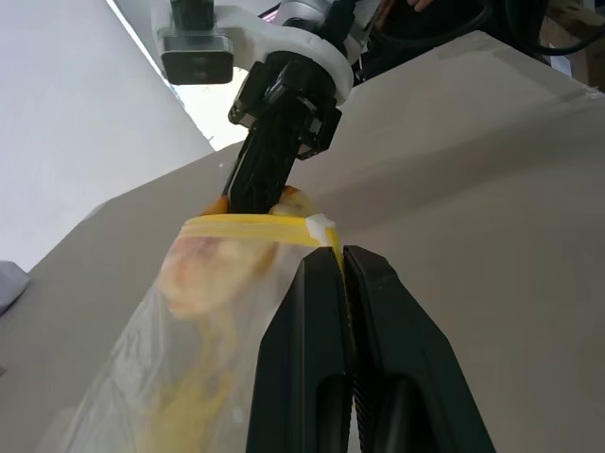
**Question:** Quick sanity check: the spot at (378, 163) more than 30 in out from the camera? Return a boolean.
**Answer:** False

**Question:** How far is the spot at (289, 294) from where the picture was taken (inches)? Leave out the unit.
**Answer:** 3.1

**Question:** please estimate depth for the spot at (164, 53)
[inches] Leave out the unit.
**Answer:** 6.7

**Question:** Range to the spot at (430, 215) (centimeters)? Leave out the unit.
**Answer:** 23.8

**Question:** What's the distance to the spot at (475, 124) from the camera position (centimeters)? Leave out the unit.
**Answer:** 30.4

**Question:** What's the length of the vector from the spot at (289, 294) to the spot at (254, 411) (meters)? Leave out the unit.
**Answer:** 0.025

